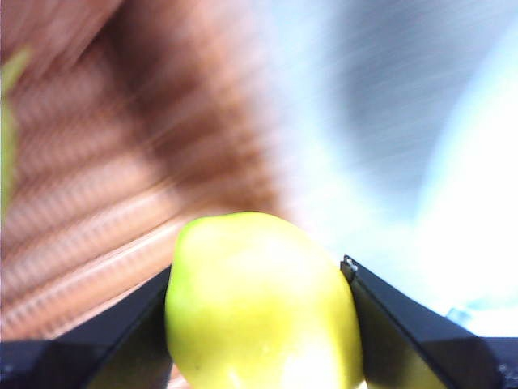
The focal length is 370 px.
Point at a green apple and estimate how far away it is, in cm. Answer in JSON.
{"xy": [261, 314], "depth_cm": 9.3}
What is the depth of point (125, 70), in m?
0.177
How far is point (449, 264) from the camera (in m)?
0.290
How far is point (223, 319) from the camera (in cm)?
9.3
